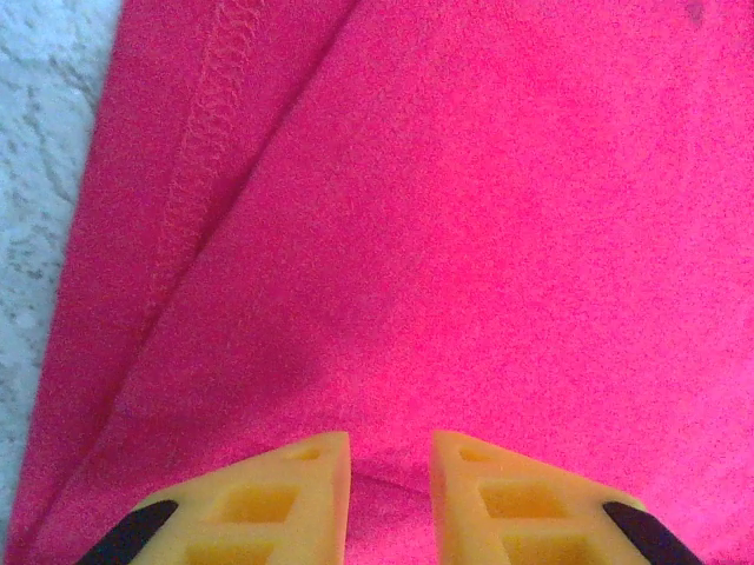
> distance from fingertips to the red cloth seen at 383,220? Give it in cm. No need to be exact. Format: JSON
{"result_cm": 5}
